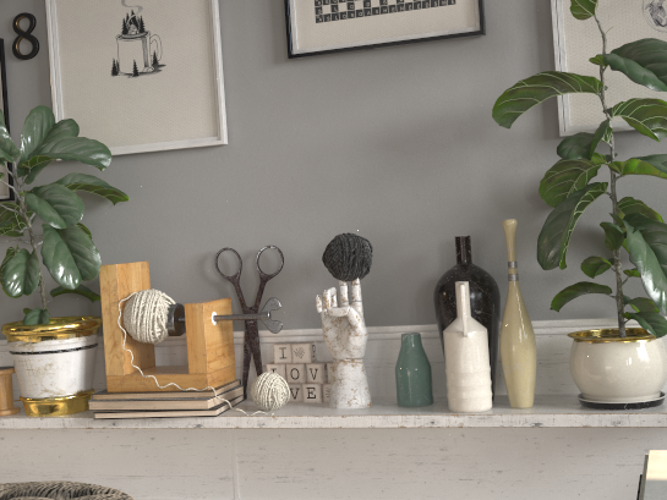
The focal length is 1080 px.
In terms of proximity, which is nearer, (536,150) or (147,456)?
(536,150)

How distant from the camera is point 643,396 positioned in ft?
8.83

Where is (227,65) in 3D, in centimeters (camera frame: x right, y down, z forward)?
(-32, -56, 326)

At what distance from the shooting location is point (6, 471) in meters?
3.54

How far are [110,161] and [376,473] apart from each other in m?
1.19

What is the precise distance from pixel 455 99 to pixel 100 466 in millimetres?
1601

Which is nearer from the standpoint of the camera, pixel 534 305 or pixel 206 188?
pixel 534 305

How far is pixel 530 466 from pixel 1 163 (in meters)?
1.71

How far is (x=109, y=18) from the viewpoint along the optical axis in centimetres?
335

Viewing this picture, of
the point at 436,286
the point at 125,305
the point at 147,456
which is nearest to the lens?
the point at 436,286

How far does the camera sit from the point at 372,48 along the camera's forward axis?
3088 mm

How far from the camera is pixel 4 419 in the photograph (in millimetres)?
3186

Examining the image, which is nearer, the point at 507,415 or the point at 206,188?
the point at 507,415

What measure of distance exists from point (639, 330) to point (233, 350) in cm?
115

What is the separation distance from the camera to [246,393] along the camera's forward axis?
3.26 meters

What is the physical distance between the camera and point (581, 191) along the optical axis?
9.00 feet

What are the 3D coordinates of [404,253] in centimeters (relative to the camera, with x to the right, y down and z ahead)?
(20, 1, 311)

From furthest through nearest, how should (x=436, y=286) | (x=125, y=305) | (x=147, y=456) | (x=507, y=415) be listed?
(x=147, y=456) > (x=125, y=305) > (x=436, y=286) > (x=507, y=415)

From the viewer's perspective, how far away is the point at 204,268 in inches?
130

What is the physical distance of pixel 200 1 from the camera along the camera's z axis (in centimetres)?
325

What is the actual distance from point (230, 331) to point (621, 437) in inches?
44.7

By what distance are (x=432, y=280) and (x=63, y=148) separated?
1126 millimetres

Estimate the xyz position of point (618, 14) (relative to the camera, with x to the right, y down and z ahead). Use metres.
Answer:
(0.75, -0.63, 2.89)
